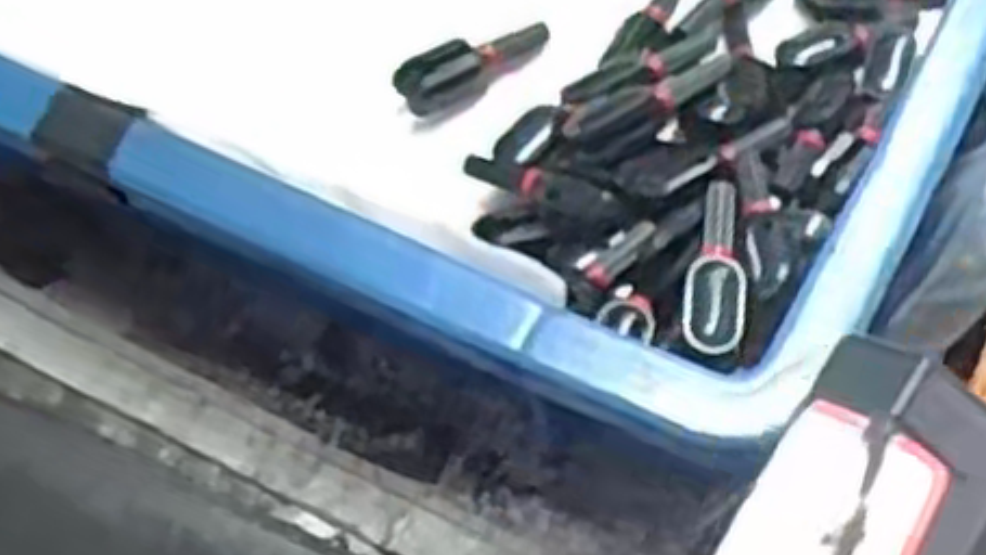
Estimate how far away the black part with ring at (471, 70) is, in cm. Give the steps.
Edges: (398, 95), (549, 28)
Physical size ≈ 4.2 cm
Size in the image = sqrt((549 - 398)^2 + (95 - 28)^2) = 165 px
Focal length ≈ 1470 px
Depth = focal length * physical size / size in the image = 1470 * 4.2 / 165 = 37.4 cm
